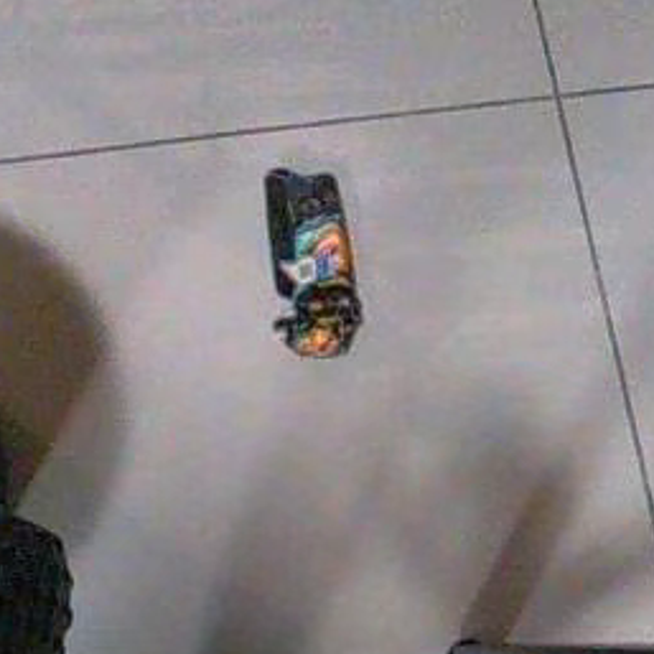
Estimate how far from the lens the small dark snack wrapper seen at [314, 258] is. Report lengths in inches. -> I'd say 26.7 inches.
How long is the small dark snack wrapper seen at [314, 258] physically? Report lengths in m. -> close to 0.125 meters
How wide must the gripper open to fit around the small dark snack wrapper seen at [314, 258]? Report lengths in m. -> I'd put it at 0.056 meters.
